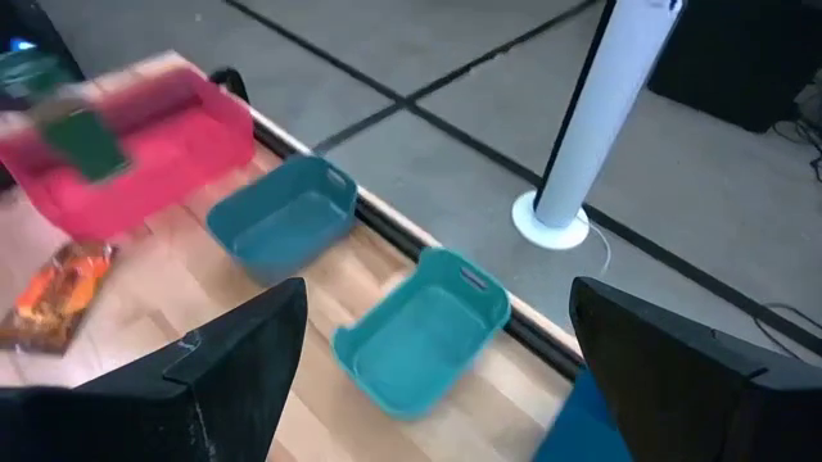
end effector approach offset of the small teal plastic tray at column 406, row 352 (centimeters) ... 24.5
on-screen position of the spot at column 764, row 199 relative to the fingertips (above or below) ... above
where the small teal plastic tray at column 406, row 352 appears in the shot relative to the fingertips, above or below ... below
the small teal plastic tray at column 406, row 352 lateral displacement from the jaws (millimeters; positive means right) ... -14
